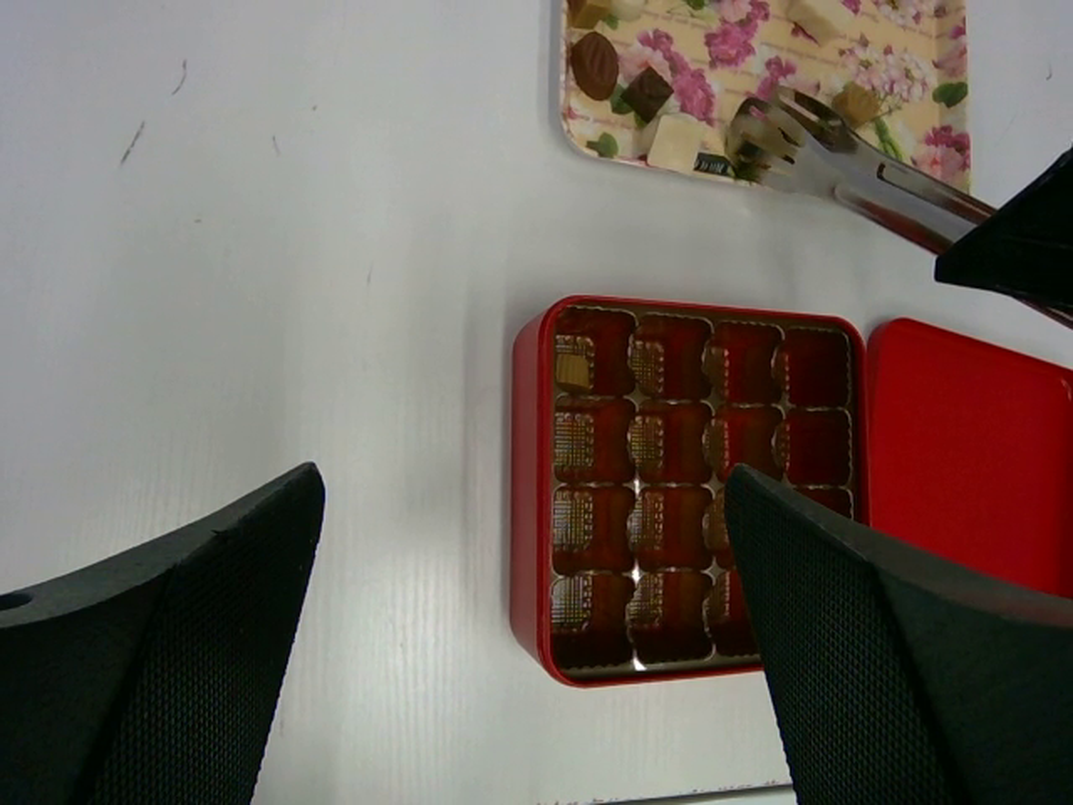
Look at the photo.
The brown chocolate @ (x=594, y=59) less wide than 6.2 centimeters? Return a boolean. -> True
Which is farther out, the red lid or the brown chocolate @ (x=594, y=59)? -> The more distant is the red lid.
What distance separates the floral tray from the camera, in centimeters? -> 40.7 centimeters from the camera.
